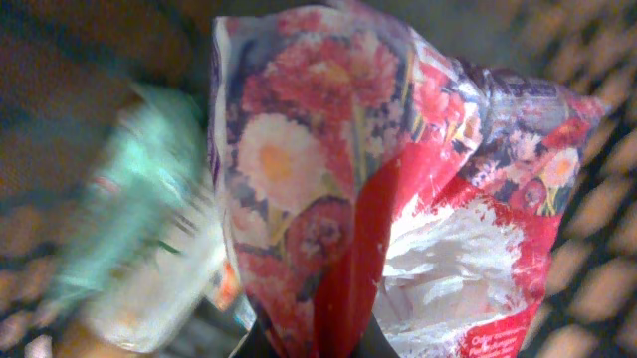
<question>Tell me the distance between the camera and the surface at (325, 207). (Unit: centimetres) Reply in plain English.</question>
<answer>Somewhere near 6.8 cm.</answer>
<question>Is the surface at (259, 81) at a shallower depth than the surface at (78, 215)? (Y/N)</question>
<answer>Y</answer>
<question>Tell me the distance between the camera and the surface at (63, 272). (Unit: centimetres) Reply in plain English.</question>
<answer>15.5 cm or so.</answer>
